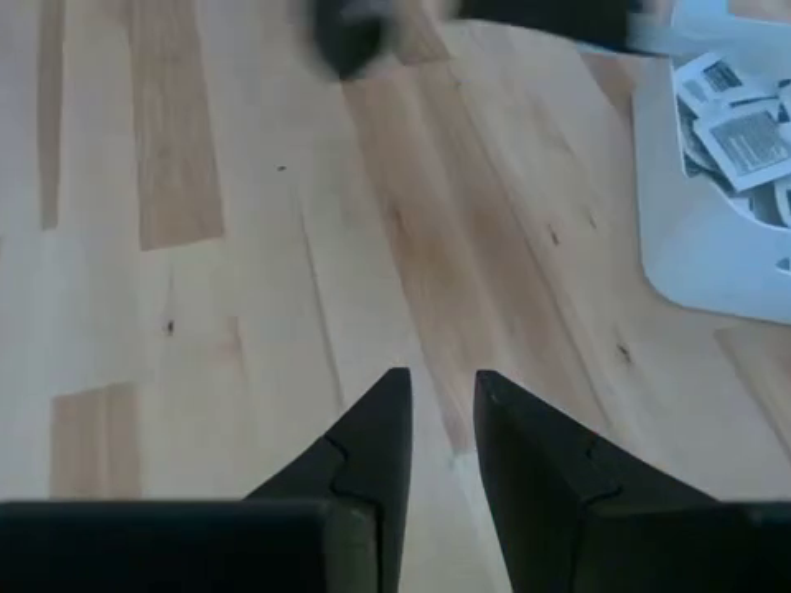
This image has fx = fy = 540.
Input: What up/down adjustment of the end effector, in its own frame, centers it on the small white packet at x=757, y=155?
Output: Move 2.4 cm up.
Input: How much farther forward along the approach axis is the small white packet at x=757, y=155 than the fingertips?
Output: Looks like 22.7 cm.
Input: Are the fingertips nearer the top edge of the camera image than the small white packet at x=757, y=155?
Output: No.
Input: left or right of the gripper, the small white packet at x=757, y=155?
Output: Right for the small white packet at x=757, y=155.
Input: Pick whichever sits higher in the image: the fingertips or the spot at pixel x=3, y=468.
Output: The fingertips are higher in the image.
